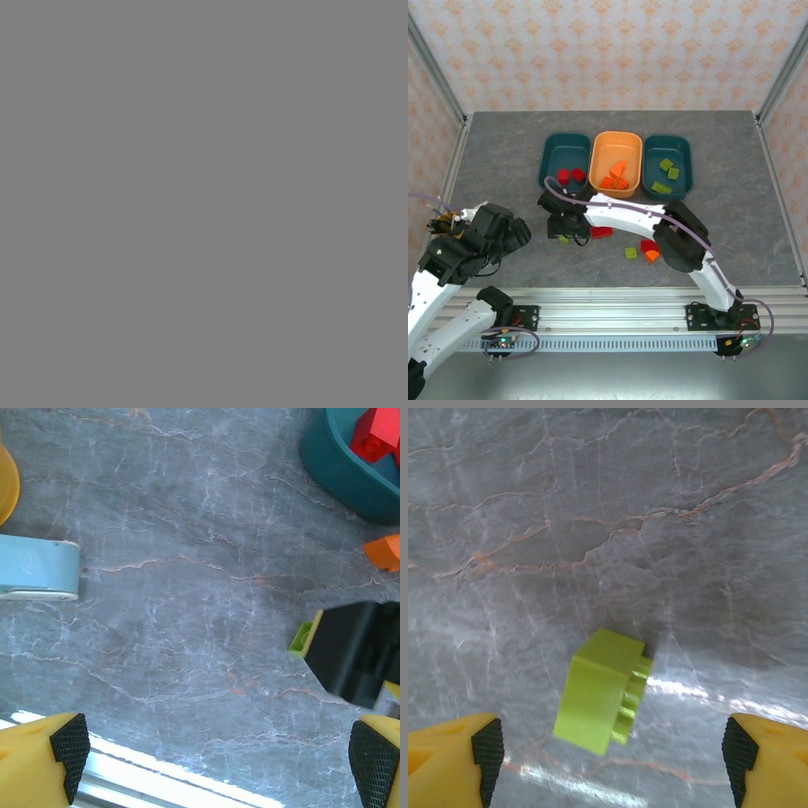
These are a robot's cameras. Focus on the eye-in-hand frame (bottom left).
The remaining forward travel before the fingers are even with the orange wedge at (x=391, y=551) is 23 cm.
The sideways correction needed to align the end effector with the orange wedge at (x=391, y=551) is 16 cm right.
